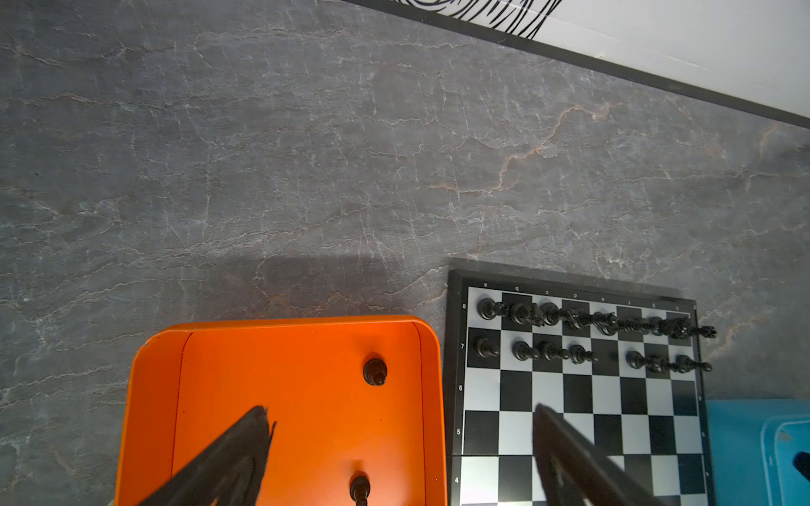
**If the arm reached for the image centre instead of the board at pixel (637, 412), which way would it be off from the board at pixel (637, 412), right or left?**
left

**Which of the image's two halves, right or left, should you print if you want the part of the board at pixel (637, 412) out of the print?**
left

